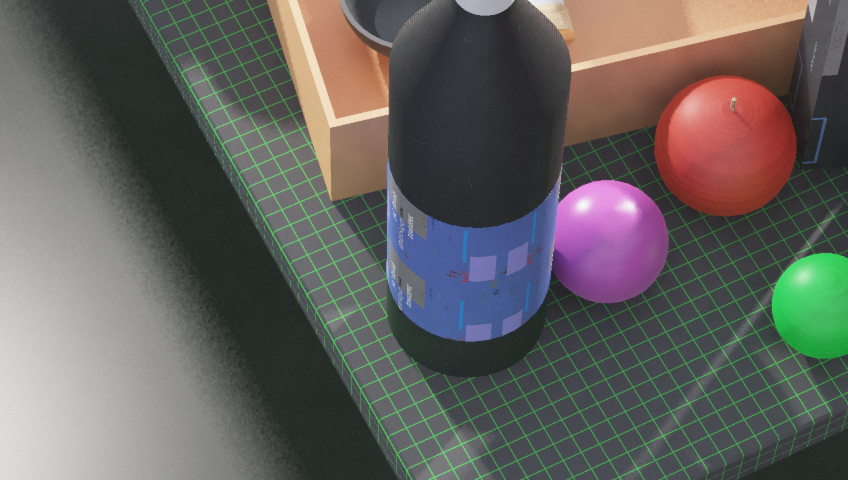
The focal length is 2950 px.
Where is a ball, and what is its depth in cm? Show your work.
Pixel: (814, 305)
Edges: (810, 256), (810, 356)
Size in pixels = 356 − 256 = 100 px
Physical size ≈ 5.3 cm
Distance from the camera = focal length × physical size / size in pixels = 2950 × 5.3 / 100 = 156.3 cm
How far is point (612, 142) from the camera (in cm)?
167.7
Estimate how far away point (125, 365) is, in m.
2.53
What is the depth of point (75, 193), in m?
2.62
